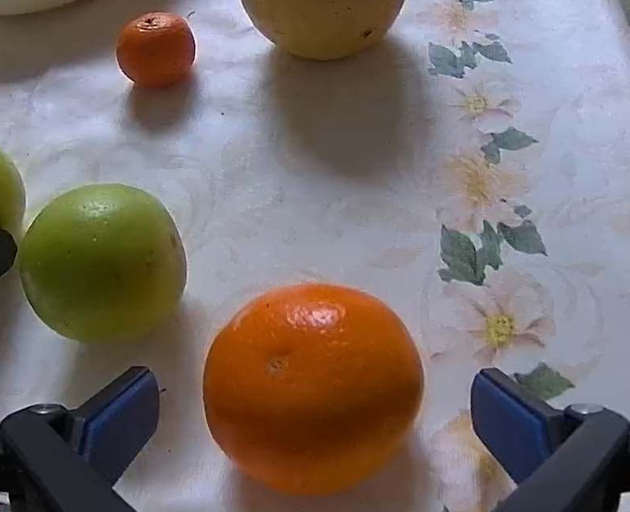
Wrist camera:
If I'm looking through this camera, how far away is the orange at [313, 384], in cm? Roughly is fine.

12 cm

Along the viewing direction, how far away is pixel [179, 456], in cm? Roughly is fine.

17 cm

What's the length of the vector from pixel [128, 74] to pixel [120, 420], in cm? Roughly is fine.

18 cm

